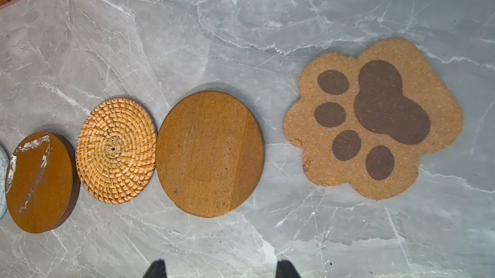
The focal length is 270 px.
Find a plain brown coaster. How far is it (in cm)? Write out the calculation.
Position in the image: (209, 148)
Edges: (155, 154), (264, 154)
Size in pixels = 264 - 155 = 109 px
Real size ≈ 10.8 cm
Depth = focal length * real size / size in pixels = 270 * 10.8 / 109 = 26.8 cm
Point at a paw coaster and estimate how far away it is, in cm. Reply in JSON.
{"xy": [375, 112], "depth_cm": 21.3}
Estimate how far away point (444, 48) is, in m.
0.208
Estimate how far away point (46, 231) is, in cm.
30.2
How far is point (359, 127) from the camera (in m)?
0.215
